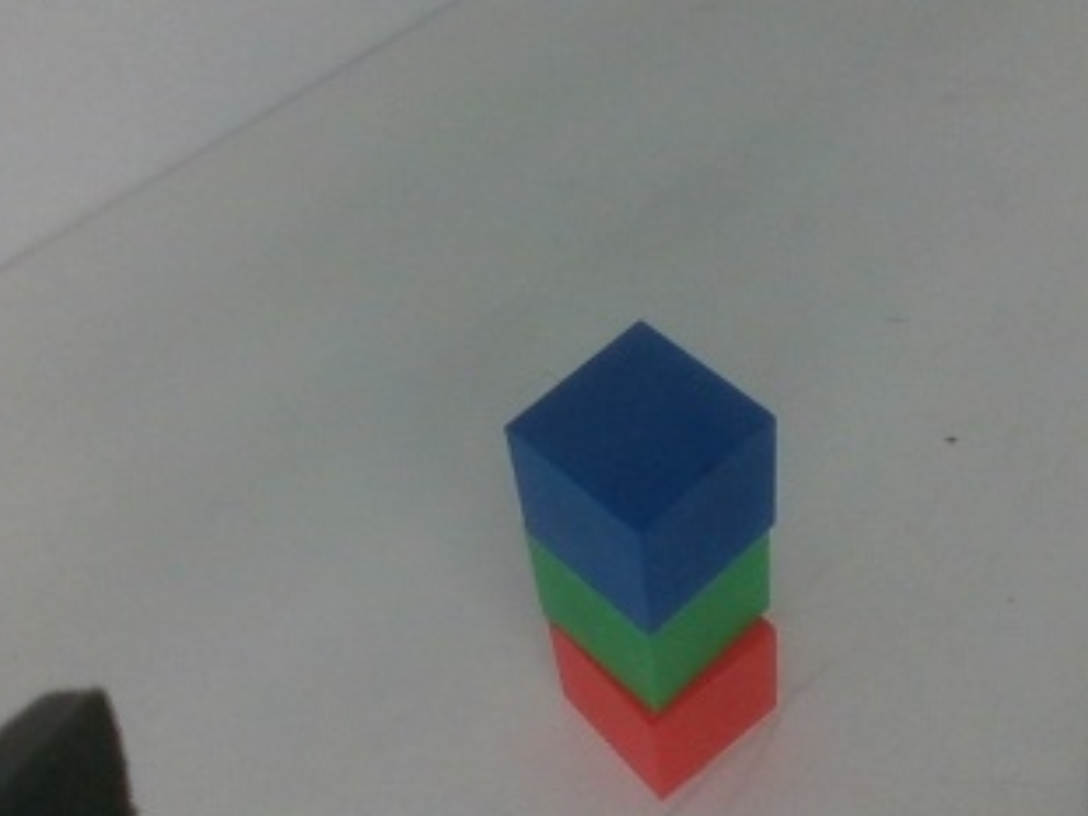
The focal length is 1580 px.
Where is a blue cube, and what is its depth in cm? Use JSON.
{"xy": [641, 450], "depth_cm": 40.7}
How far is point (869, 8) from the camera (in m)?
0.766
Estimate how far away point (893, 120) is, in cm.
71.2
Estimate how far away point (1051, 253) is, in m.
0.646
